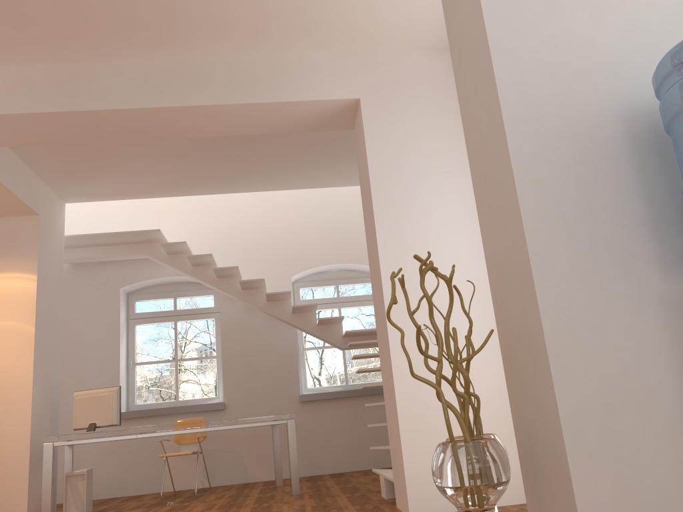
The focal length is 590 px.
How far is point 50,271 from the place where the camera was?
6338mm

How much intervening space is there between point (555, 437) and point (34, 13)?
405 centimetres

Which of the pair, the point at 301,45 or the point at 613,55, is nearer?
the point at 613,55

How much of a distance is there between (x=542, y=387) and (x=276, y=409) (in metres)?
6.39

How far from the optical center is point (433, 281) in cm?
418

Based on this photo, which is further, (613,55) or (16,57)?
(16,57)

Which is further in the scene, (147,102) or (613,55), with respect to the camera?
(147,102)

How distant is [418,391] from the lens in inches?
156

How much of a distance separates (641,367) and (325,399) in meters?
6.42

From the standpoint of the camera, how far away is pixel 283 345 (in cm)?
790

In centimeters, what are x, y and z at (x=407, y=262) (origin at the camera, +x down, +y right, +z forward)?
(5, 47, 421)

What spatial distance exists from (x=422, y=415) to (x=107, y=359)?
518cm

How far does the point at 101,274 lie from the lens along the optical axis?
26.1ft

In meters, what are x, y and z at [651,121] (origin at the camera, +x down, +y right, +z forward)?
(-0.41, 0.96, 1.82)

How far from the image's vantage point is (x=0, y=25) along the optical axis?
396 cm

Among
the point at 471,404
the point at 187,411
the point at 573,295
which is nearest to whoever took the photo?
the point at 573,295

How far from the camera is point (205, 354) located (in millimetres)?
9837

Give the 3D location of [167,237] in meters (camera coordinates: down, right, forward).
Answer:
(-0.26, -2.40, 8.18)

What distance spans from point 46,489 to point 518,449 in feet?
15.4

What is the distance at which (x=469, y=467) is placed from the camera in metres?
1.47

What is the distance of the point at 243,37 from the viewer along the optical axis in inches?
171

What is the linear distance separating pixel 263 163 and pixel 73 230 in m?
3.36

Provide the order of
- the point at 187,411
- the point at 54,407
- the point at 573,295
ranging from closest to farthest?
the point at 573,295
the point at 54,407
the point at 187,411
